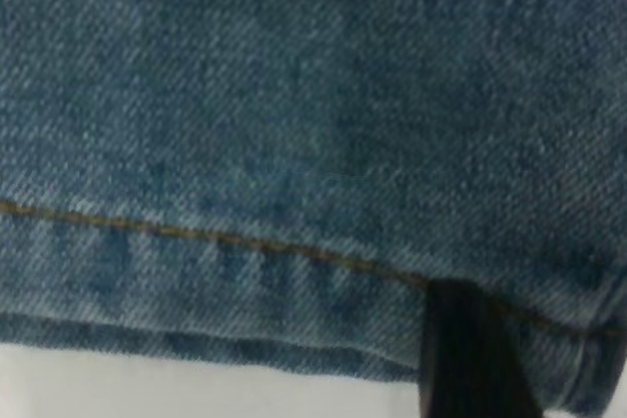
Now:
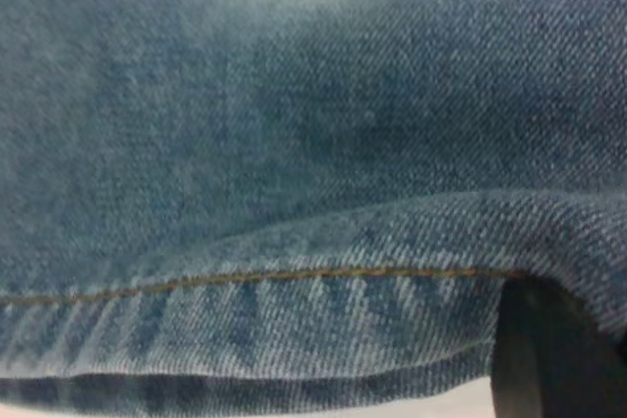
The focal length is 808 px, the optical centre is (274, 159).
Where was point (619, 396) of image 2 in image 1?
on the gripper
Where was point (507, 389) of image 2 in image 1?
on the gripper
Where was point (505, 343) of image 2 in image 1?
on the gripper
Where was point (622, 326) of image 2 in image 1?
on the gripper
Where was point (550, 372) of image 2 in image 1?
on the gripper
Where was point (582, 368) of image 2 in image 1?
on the gripper
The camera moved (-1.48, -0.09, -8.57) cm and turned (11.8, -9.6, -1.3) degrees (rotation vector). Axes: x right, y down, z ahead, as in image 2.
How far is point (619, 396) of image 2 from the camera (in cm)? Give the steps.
In image 1: it moves with the camera, so can't triangulate
Estimated depth ≈ 9.3 cm
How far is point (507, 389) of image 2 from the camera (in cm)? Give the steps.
In image 1: it moves with the camera, so can't triangulate
Estimated depth ≈ 12.0 cm
